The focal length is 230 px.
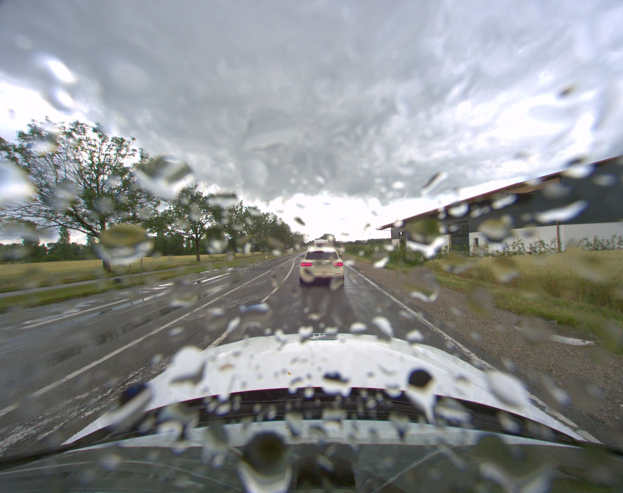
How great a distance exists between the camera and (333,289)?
338 inches

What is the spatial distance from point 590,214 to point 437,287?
27038mm

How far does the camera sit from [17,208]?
49.0ft

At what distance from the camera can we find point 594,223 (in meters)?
22.9

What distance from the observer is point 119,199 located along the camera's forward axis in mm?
17011

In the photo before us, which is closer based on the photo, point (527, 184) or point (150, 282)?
point (150, 282)

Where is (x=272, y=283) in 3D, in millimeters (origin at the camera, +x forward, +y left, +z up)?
(9807, 1813, -1588)

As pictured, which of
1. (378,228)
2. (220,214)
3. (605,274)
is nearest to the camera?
(605,274)

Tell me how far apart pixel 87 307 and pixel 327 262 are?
767 cm

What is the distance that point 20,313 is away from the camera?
7.07 m

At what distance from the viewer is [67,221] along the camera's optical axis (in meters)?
17.9

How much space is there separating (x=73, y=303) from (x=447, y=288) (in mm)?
13033

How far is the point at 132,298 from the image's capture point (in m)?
8.09

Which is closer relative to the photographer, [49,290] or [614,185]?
[49,290]

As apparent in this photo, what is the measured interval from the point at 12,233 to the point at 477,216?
4883 cm

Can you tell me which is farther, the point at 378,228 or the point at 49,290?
the point at 378,228

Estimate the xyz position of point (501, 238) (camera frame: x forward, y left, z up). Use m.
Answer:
(31.11, -24.77, 0.87)

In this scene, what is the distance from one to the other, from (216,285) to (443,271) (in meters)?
12.6

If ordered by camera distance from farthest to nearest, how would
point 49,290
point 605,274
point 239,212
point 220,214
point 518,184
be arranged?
point 239,212 → point 220,214 → point 518,184 → point 49,290 → point 605,274

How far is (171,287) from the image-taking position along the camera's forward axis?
1043cm

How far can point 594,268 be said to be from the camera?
723cm

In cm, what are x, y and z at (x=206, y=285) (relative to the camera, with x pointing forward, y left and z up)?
(1032, 485, -175)

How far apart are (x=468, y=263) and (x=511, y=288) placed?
4.09m
